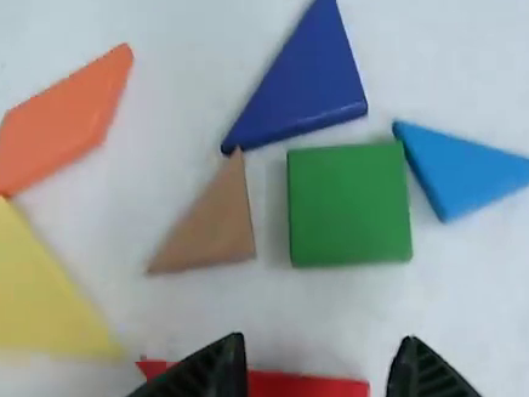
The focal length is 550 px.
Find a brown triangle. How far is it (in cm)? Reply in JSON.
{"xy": [212, 234], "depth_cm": 17.4}
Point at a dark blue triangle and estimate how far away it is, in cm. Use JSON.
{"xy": [309, 91], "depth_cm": 18.1}
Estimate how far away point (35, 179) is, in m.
0.183
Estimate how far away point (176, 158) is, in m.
0.183
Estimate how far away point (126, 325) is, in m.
0.175
